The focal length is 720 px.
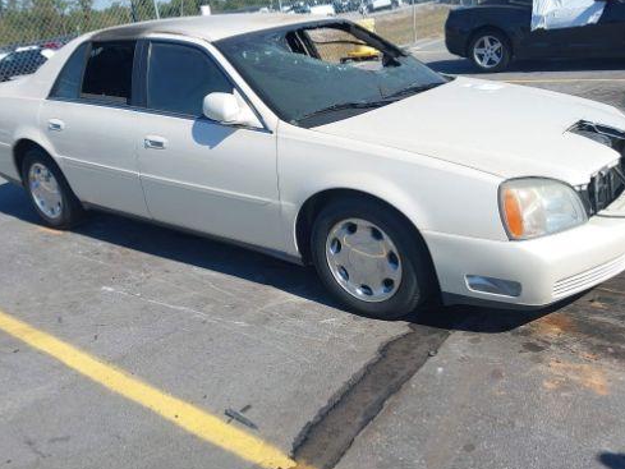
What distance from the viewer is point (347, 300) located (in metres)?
3.84

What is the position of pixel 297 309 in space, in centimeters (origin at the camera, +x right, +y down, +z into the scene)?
(-8, 42, 400)

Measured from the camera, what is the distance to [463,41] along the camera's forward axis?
37.3 ft

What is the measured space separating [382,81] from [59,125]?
235cm

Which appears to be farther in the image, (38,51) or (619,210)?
(38,51)

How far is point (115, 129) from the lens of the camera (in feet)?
15.4

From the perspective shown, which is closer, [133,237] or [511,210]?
[511,210]

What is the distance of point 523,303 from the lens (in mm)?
3235

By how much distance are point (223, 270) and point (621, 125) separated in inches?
101

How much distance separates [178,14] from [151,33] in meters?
9.63

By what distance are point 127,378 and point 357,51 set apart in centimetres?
277

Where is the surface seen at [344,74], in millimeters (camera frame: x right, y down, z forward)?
(198, -991, 4412)

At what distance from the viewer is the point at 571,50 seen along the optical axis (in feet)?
33.8

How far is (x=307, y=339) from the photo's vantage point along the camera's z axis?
12.0 feet

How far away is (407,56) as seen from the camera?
5.04 meters

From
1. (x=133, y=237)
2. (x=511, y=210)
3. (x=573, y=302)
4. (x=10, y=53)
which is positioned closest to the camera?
(x=511, y=210)

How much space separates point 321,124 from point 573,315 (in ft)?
5.33

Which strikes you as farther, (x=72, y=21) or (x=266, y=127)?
(x=72, y=21)

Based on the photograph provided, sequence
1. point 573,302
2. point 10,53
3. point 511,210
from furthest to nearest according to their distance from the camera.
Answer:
point 10,53
point 573,302
point 511,210

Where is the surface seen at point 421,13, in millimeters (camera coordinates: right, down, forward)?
(3815, -7763, 24845)

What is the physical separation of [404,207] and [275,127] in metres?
0.92

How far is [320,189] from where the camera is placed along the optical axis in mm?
3662

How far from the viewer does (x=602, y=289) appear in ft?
12.6
